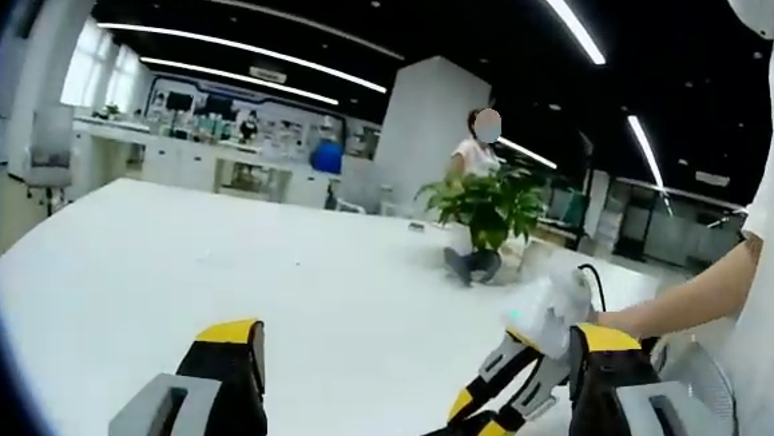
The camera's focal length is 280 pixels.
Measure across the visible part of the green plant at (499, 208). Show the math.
True size: about 31.4 cm
Opposite edges: (439, 220), (542, 200)
Apparent size = sqrt((542 - 439)^2 + (220 - 200)^2) = 105 px
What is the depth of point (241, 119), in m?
2.718
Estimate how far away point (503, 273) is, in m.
0.833
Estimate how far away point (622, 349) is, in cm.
6.9
